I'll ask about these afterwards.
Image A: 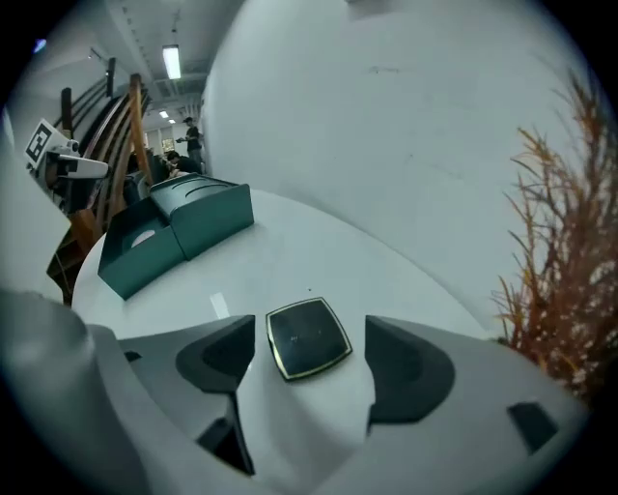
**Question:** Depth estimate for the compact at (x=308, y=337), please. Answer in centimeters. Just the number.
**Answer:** 12

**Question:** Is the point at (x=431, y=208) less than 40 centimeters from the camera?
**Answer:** yes

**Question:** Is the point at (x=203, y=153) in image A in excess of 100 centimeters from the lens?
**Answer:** yes

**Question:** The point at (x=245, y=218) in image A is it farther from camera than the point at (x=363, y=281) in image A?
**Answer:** yes

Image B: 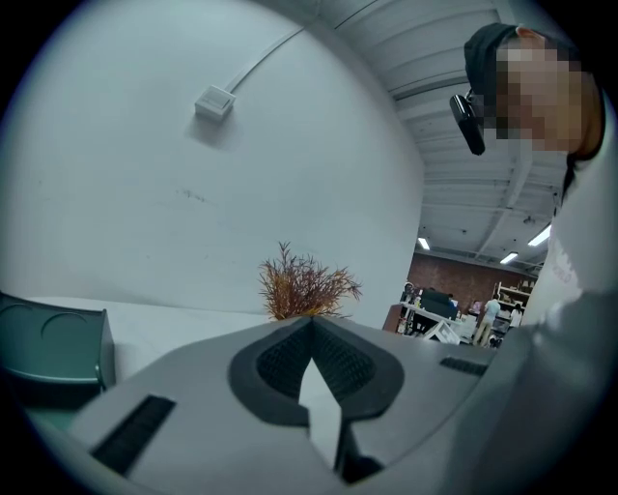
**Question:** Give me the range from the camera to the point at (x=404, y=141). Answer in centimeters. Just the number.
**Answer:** 105

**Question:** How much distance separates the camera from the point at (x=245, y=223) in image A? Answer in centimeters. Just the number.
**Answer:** 27

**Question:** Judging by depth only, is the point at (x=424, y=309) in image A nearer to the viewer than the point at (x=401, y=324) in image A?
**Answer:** no

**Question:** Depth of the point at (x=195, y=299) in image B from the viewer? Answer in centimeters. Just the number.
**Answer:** 35

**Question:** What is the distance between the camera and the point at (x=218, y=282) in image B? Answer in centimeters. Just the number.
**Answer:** 39

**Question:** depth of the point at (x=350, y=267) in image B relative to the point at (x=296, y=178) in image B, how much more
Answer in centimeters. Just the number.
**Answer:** 27

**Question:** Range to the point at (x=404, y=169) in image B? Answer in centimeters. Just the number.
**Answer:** 108

